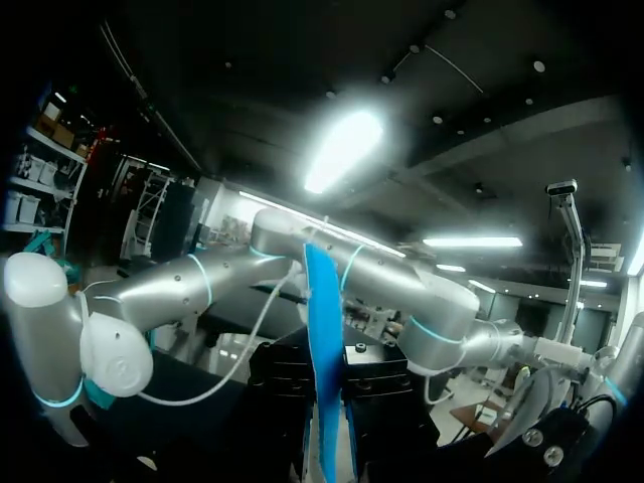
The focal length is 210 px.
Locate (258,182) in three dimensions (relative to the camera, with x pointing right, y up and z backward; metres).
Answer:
(-2.038, 1.894, -5.712)

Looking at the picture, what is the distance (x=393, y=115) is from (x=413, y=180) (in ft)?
4.024

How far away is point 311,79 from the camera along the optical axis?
1.933 m

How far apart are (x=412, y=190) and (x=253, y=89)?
329.7 centimetres

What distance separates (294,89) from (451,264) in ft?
20.510

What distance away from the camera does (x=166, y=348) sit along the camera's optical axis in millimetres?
1049

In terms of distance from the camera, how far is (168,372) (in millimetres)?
459

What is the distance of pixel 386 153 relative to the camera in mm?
2954

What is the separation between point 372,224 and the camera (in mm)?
6050

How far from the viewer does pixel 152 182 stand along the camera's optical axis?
2.916m

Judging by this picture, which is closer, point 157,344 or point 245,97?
point 157,344

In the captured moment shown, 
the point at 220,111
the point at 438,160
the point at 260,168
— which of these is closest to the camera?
the point at 438,160

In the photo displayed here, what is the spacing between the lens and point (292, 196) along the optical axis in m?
5.849

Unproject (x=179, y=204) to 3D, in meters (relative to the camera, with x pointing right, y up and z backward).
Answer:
(-1.282, 0.374, -1.477)

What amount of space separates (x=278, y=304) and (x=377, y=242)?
178.73 inches

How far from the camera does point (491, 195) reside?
9.495 ft

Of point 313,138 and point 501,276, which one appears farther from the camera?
point 501,276
